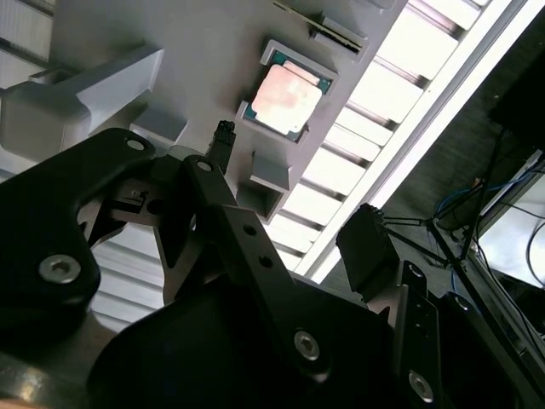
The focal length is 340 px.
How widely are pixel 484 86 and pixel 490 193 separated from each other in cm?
34.6

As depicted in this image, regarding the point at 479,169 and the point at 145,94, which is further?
the point at 479,169

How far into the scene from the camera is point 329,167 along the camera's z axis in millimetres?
306

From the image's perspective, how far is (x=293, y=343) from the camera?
6.2 centimetres

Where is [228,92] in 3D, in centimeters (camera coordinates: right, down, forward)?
(-3.3, -8.6, 26.4)

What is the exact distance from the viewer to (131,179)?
0.096 metres

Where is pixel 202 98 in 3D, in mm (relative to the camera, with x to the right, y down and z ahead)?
(-54, -82, 267)

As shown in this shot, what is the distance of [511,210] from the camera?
1169mm

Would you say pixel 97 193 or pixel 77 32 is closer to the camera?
pixel 97 193

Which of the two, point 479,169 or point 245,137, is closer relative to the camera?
point 245,137

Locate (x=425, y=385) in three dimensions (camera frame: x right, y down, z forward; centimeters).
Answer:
(3.1, 3.7, 6.7)

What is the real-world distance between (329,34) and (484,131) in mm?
1181

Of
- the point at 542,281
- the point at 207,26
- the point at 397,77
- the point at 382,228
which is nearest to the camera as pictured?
the point at 382,228

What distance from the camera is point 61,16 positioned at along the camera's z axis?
23.7cm

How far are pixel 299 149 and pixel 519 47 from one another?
3.634 feet

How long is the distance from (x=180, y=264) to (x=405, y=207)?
1362mm

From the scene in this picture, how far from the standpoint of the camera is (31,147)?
0.456 ft

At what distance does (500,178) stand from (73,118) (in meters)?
1.346

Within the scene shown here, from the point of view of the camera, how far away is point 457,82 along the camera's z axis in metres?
0.263

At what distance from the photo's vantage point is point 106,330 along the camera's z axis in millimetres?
61

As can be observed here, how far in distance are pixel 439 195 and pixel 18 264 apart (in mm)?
1435

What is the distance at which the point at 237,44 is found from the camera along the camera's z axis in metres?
0.245

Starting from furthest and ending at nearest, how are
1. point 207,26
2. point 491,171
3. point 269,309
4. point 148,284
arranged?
point 491,171, point 148,284, point 207,26, point 269,309
